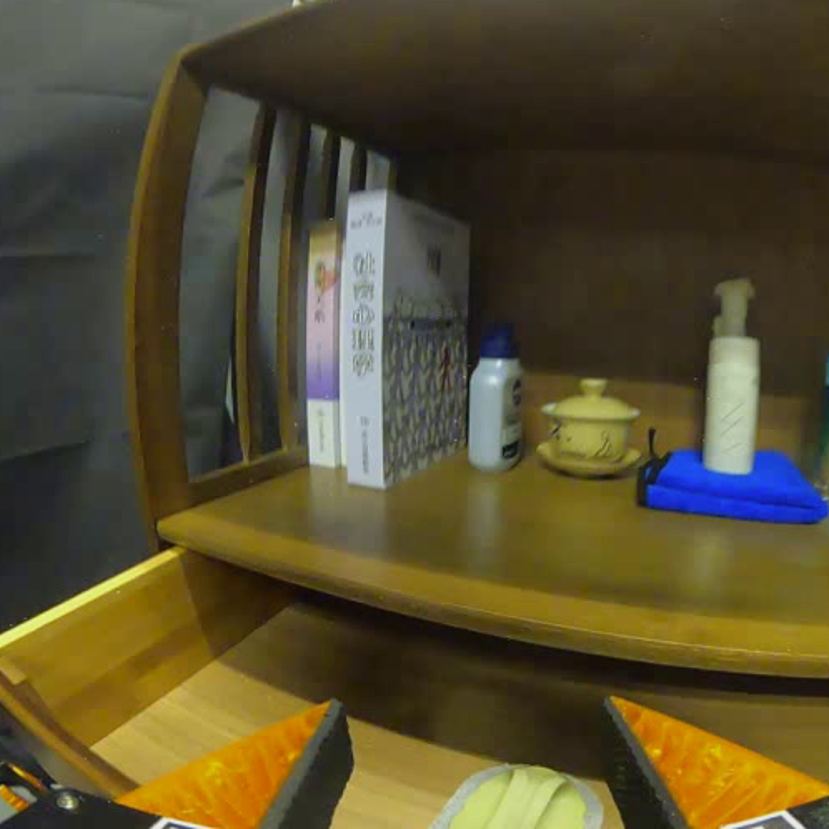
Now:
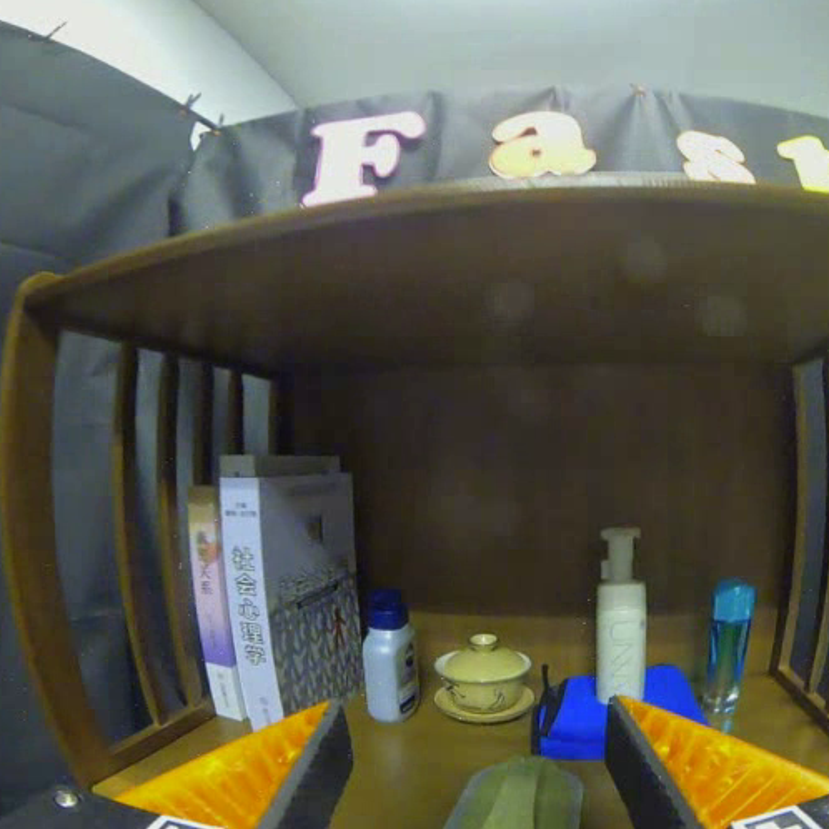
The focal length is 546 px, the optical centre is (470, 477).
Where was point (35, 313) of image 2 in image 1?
[190, 68]
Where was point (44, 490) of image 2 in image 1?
[175, 192]
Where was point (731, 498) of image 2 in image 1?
out of view
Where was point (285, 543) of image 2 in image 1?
[406, 259]
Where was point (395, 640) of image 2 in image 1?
[504, 371]
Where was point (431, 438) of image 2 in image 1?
[550, 210]
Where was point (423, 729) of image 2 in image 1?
[523, 481]
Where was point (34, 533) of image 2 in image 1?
[158, 226]
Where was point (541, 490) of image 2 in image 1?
[657, 260]
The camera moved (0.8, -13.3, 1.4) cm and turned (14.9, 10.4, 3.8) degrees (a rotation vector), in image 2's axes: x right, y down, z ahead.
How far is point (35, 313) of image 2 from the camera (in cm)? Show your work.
Same point in image 1: (190, 68)
Lens distortion: too large to triangulate
Depth ≈ 23.6 cm
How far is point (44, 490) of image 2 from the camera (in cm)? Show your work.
Same point in image 1: (175, 192)
Lens distortion: too large to triangulate
Depth ≈ 25.4 cm
